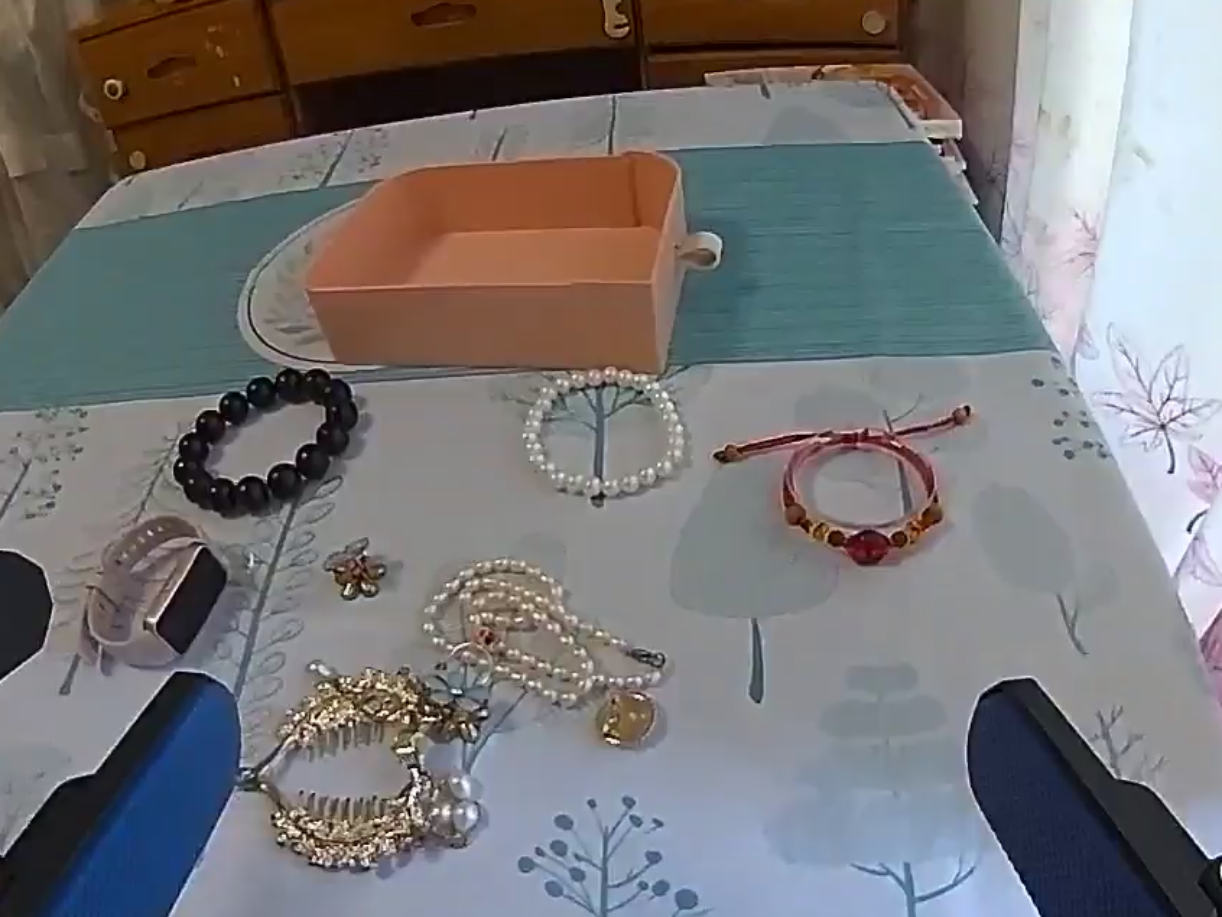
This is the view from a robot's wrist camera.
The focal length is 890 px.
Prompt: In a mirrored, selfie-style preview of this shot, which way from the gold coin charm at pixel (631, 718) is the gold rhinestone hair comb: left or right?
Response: right

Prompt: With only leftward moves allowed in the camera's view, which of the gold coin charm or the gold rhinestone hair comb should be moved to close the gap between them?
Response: the gold coin charm

